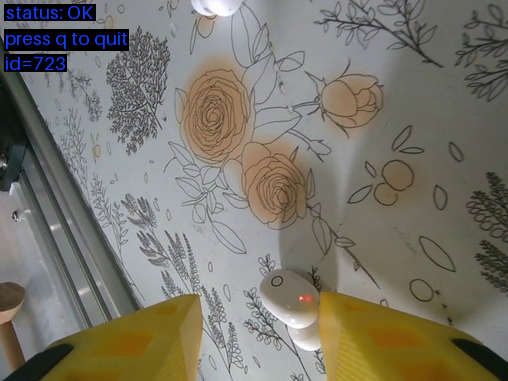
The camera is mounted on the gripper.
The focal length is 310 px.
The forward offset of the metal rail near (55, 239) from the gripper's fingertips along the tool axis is 133mm.
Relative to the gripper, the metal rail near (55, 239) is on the left.
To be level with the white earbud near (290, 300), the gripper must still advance 6mm.
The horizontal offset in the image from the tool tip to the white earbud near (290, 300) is 10mm to the right.
